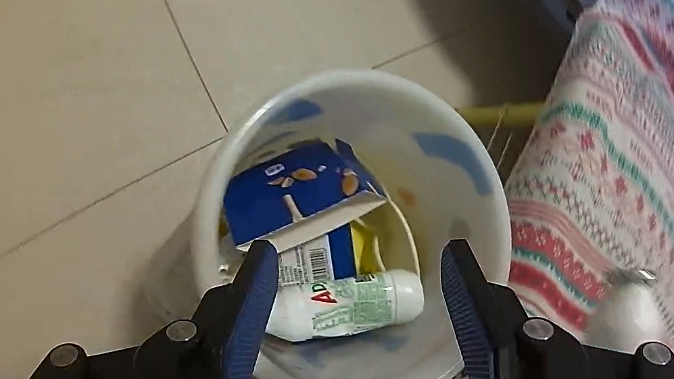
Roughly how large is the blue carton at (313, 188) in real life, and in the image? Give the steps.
Actual span ≈ 9.7 cm
Endpoints: (228, 227), (363, 166)
Span in pixels = √((363 − 228)² + (227 − 166)²) = 148 px
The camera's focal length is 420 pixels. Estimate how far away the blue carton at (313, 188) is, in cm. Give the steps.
Depth = focal length × actual span / span in pixels = 420 × 9.7 / 148 = 27.5 cm
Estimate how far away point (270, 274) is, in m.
0.103
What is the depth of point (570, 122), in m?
0.304
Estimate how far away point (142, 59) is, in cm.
46.5
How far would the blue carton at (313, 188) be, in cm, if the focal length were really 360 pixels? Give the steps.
Depth = focal length × actual span / span in pixels = 360 × 9.7 / 148 = 23.6 cm
